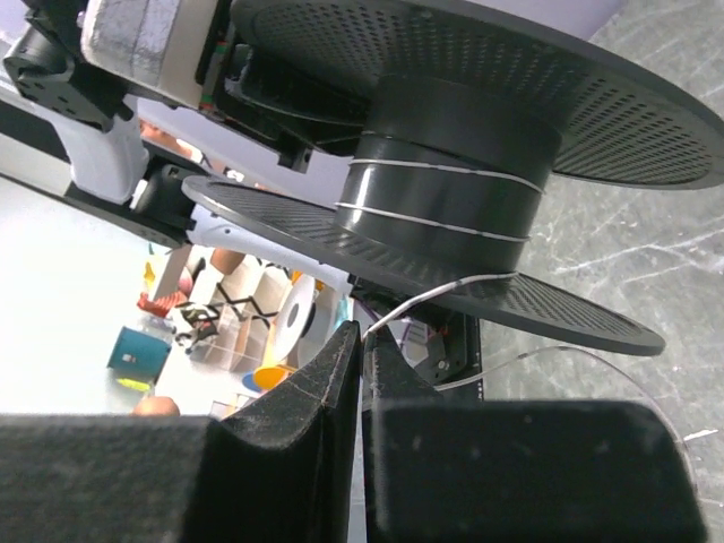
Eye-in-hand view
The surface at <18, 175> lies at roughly 312.3 cm from the camera.
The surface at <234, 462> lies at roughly 3.9 cm from the camera.
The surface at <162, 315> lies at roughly 300.9 cm from the camera.
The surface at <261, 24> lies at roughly 18.0 cm from the camera.
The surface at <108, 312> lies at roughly 299.7 cm from the camera.
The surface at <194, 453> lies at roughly 3.3 cm from the camera.
